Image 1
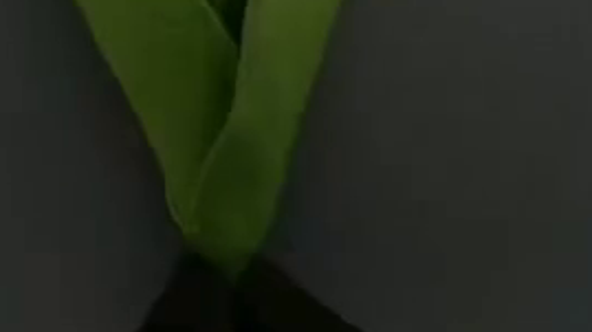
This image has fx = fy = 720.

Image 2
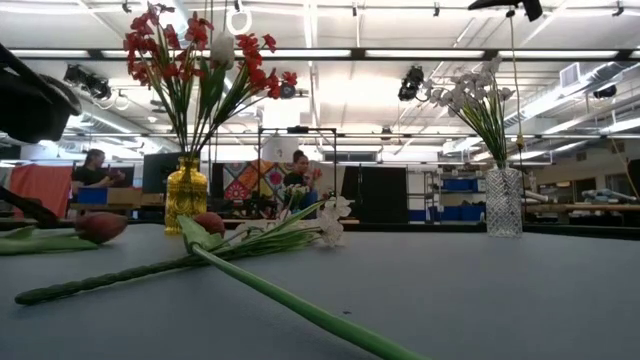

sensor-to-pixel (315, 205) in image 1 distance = 11.1 centimetres
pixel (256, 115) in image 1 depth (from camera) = 9.7 centimetres
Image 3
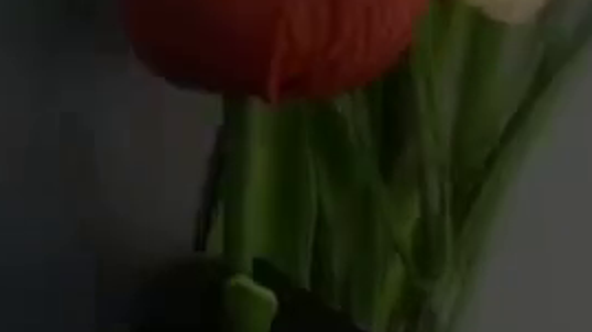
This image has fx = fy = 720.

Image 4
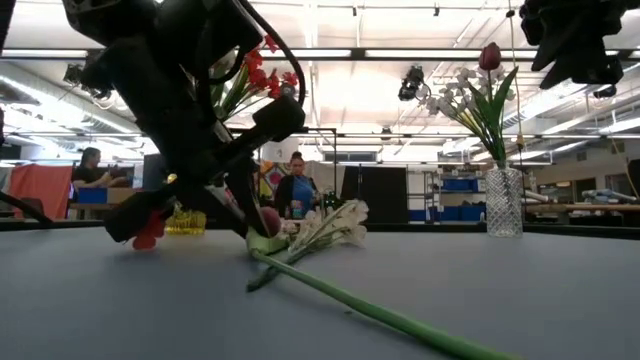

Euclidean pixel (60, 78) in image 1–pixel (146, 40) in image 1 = 1.4 centimetres
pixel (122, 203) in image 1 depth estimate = 10.4 centimetres
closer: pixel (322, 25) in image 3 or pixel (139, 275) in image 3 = pixel (322, 25) in image 3
